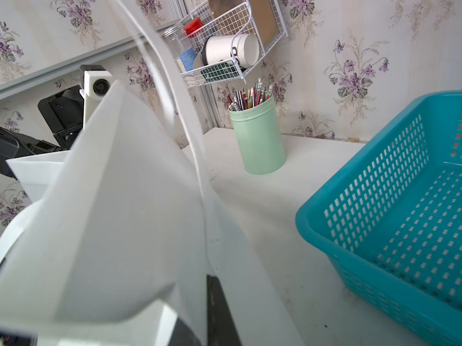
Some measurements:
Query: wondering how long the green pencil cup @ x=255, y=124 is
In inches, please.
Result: 5.9in
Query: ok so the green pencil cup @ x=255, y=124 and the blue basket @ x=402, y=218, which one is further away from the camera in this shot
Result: the green pencil cup
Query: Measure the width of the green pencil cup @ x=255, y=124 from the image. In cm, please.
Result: 9.6cm
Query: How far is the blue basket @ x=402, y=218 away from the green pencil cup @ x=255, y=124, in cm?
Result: 27.5cm
